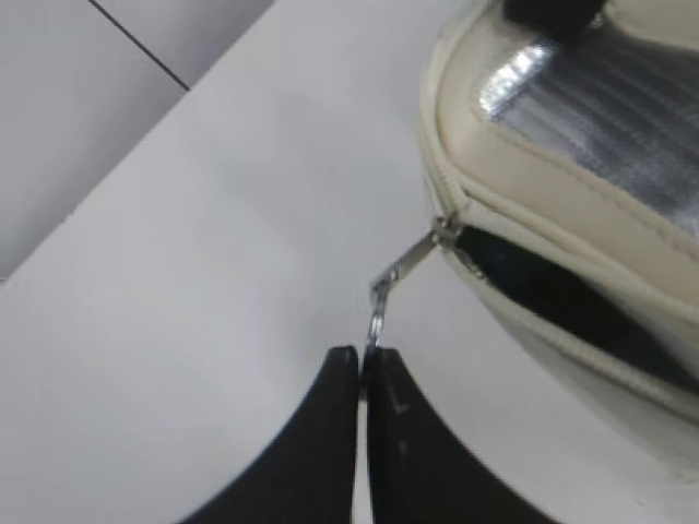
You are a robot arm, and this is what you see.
**Question:** Find the distance between point <419, 121> and the camera. A rough figure will do.
**Answer:** 313 millimetres

**Question:** Which one is more distant from the lens: point <47, 337> or point <459, 429>?
**Answer:** Point <47, 337>

**Question:** Find the distance between point <324, 242> and the camera. A rough figure will do.
**Answer:** 314 millimetres

**Question:** how far past point <285, 366> is point <22, 380>, depth-wise
A rough figure will do.
**Answer:** 73 millimetres

**Question:** Could you estimate how far point <318, 505> is from the camera? A rough figure will do.
**Answer:** 64 millimetres

